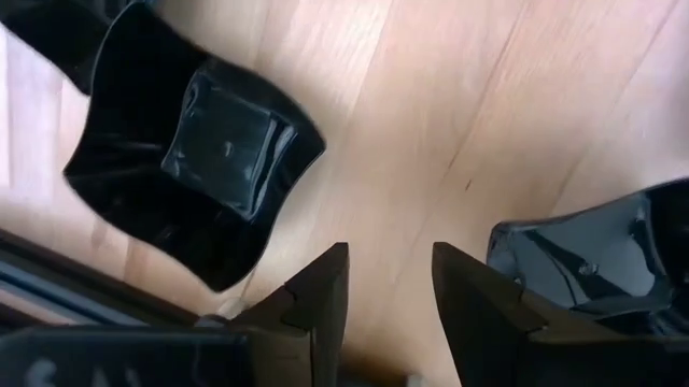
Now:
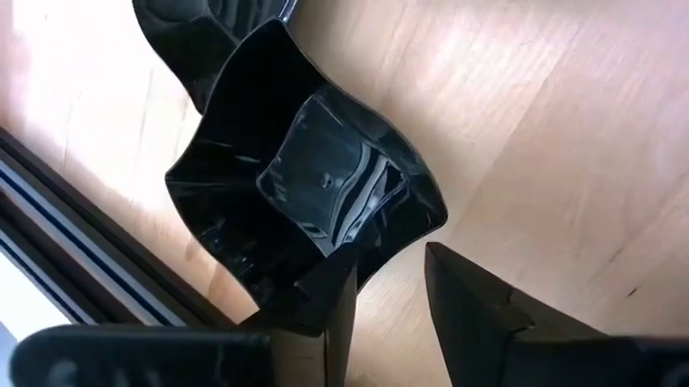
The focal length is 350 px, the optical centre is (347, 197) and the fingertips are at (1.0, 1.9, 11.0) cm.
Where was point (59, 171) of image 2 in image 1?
out of view
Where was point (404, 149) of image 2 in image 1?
[288, 104]
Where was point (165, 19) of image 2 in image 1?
[24, 2]
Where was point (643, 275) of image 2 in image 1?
[473, 172]
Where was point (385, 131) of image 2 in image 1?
[271, 92]
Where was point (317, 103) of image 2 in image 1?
[205, 78]
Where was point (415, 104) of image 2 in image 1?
[285, 62]
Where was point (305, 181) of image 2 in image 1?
[208, 154]
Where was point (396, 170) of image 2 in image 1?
[285, 124]
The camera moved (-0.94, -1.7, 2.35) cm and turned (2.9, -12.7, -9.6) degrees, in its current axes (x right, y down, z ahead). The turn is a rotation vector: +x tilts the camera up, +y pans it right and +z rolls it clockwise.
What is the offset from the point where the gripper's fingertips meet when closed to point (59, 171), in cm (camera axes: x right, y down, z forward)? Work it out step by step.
Same point in image 1: out of view, so can't triangulate
Estimated depth ~ 23.1 cm
Right of the camera ~ -19.3 cm
Down from the camera ~ -1.7 cm
From the fingertips = (right, down, depth) - fingertips = (-19.3, -1.7, 23.1) - (1.0, 1.9, 11.0) = (-20.3, -3.6, 12.1) cm
Between the fingers? no
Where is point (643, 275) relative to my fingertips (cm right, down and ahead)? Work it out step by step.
Same point in image 1: (473, 172)
Lens distortion: small
Without the rotation = (473, 172) rotated by (-2.9, 12.7, 9.6) degrees = (571, 219)
Disparity in x = 571 - 643 = -72 px
Pixels from centre = 571 - 347 = 224 px
Depth = (focal length * move right - pixels from centre * move ahead) / disparity = (350 * (-0.94) - 224 * 2.35) / (-72) = (-329 - 526.4) / (-72) = -855.4 / (-72) = 11.9 cm
Right of the camera = (x - centre x) * depth / focal length = (643 - 347) * 11.9 / 350 = 10.1 cm
Down from the camera = (y - centre y) * depth / focal length = (275 - 197) * 11.9 / 350 = 2.7 cm
From the fingertips = (right, down, depth) - fingertips = (10.1, 2.7, 11.9) - (1.0, 1.9, 11.0) = (9.1, 0.8, 0.9) cm
Between the fingers? no
